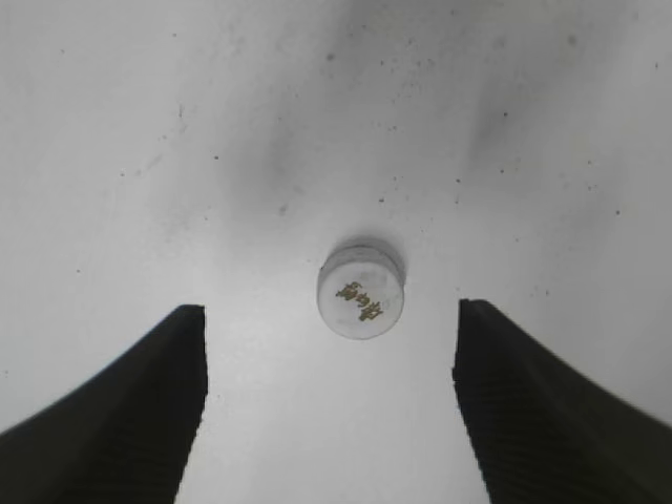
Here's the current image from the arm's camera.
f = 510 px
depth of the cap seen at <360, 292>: 16.1 cm
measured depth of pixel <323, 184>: 16.5 cm
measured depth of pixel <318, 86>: 15.7 cm
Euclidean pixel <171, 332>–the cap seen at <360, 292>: 7.3 cm
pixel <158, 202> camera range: 16.8 cm
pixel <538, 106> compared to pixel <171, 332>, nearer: Pixel <171, 332>
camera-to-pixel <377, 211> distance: 16.7 cm
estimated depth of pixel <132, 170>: 16.5 cm
